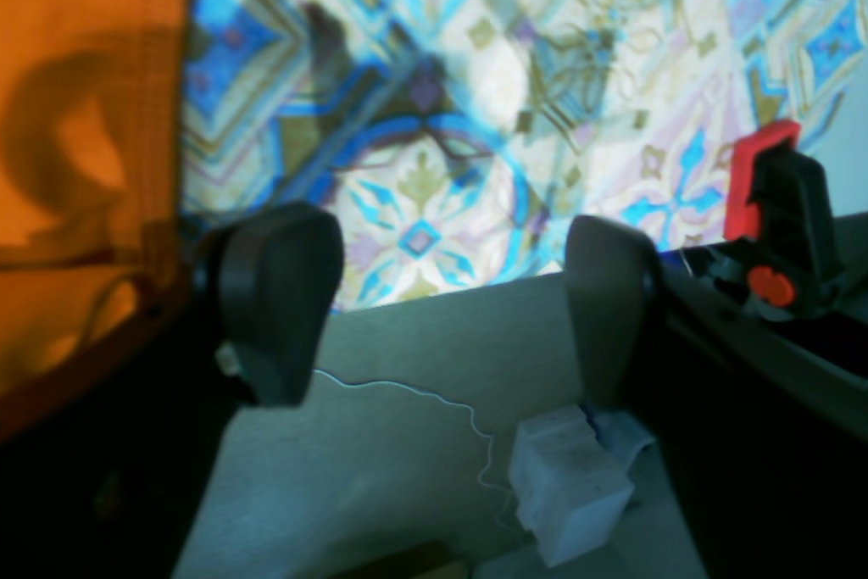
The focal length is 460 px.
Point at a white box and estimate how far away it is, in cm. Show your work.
Location: (567, 478)
Endpoints: (533, 417), (598, 546)
Size in the image = √((598 − 533)² + (546 − 417)²) = 144 px
True size ≈ 51.3 cm
Depth = focal length × true size ÷ size in the image = 460 × 51.3 ÷ 144 = 163.9 cm
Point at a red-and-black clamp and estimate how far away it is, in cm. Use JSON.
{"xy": [776, 214], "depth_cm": 21.0}
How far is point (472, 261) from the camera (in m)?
0.180
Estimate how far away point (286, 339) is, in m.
0.088
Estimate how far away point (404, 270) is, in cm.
17.1
